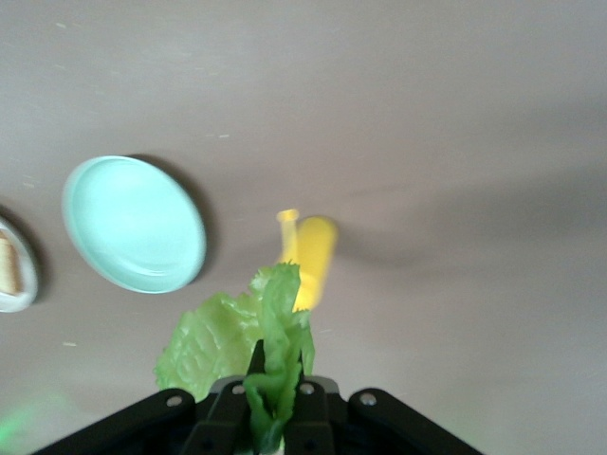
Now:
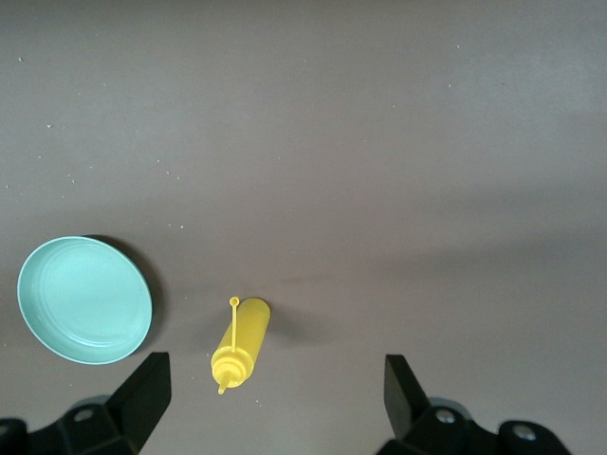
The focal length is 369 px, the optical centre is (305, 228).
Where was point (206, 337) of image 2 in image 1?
[266, 263]
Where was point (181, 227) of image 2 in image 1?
[226, 135]
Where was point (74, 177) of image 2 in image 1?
[101, 86]
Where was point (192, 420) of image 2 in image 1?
hidden
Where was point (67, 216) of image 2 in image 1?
[103, 134]
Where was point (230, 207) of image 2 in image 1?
[281, 104]
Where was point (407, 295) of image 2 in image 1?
[513, 203]
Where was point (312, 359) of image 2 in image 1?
[389, 285]
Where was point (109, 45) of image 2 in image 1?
out of view
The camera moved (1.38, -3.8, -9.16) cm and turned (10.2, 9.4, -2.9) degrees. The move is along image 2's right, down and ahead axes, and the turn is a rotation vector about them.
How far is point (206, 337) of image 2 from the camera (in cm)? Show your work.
Same point in image 1: (266, 263)
Lens distortion: small
With the camera's turn undone = (266, 263) rotated by (-10.2, -9.4, 2.9) degrees = (197, 330)
Disparity in x = 197 - 206 = -9 px, too small to triangulate
Depth by eye ≈ 55.3 cm
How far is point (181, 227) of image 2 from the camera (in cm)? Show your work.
Same point in image 1: (226, 135)
Lens distortion: small
With the camera's turn undone = (226, 135) rotated by (-10.2, -9.4, 2.9) degrees = (166, 194)
Disparity in y = 194 - 227 = -33 px
Pixels from centre = 194 - 228 = -34 px
Depth = (focal length · move down - pixels from centre · move ahead) / disparity = (369 · (-3.8) - (-34) · (-9.16)) / (-33) = (-1402.2 - 311.44) / (-33) = -1713.64 / (-33) = 51.9 cm
